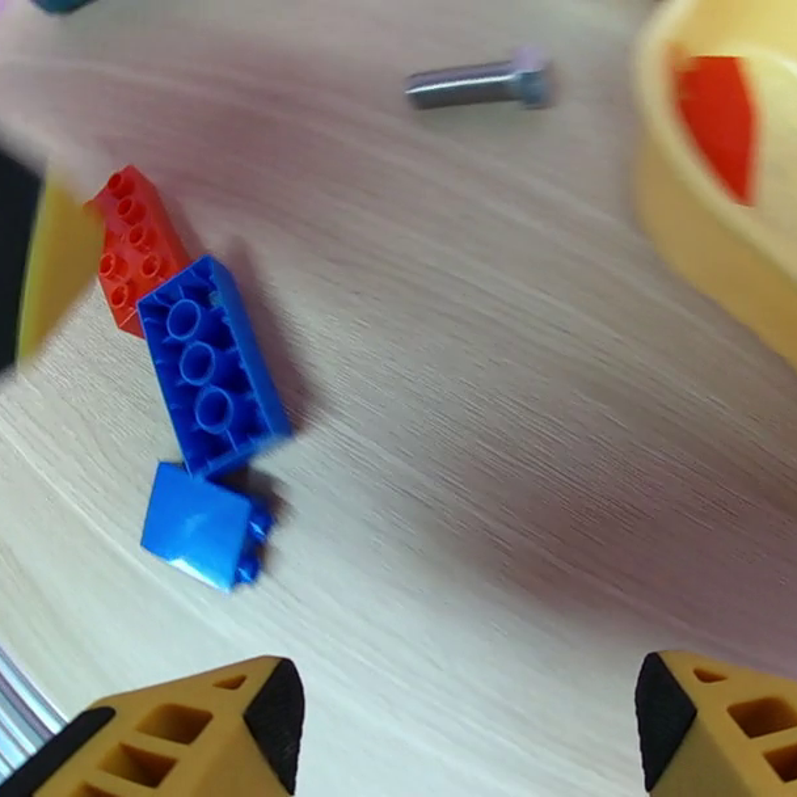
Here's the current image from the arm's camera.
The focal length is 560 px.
Is the gripper's fingertip position past the shallow yellow plastic tray @ (780, 261) after moving 2 centimeters forward?
Options: No | Yes
No
Does the silver screw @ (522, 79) need moving right or left to be centred horizontally in the frame?
Options: right | left
left
So in this frame, is the shallow yellow plastic tray @ (780, 261) off to the left or the right of the gripper?
Options: left | right
right
Look at the shallow yellow plastic tray @ (780, 261). Is the silver screw closer to the camera than that, or farther?
Options: farther | closer
farther
Considering only the image's vertical axis, to reach the shallow yellow plastic tray @ (780, 261), which way does the silver screw need to move?
Options: down | up
down
